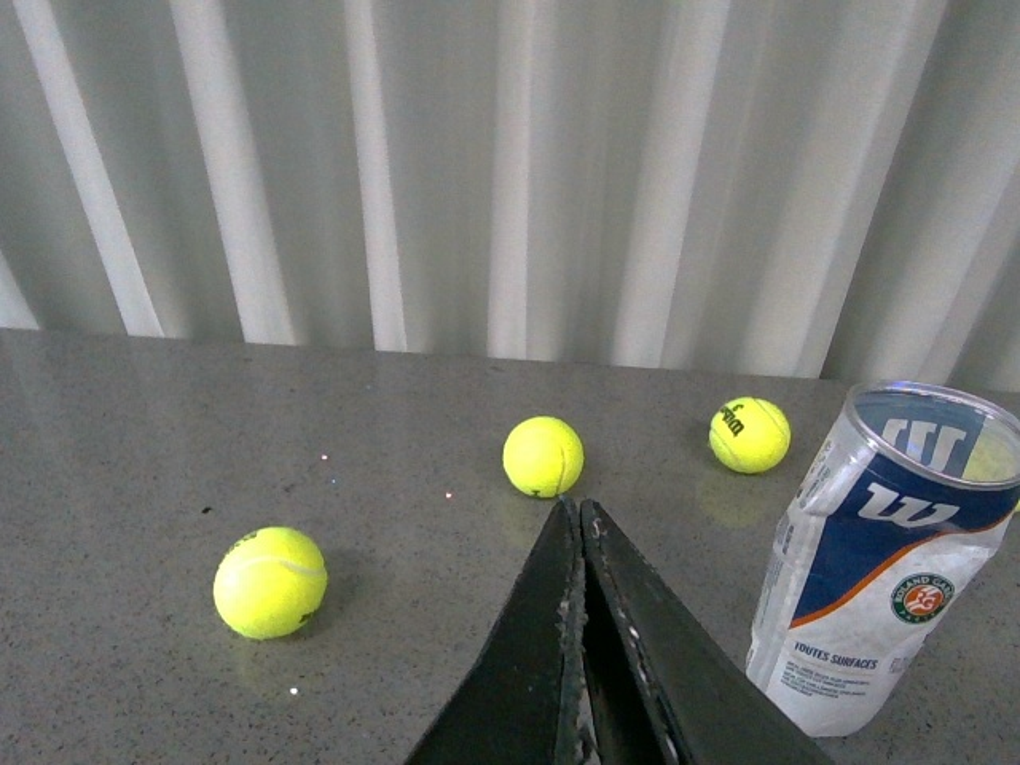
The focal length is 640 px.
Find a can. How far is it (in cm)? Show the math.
Position in the image: (901, 509)
Opposite edges: (787, 508), (955, 598)
Size in the image = sqrt((955 - 787)**2 + (598 - 508)**2) = 191 px
Real size ~ 8.6 cm
Distance = focal length * real size / size in the image = 640 * 8.6 / 191 = 28.8 cm
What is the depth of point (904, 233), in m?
0.668
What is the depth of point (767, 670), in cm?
35.6
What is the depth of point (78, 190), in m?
0.662
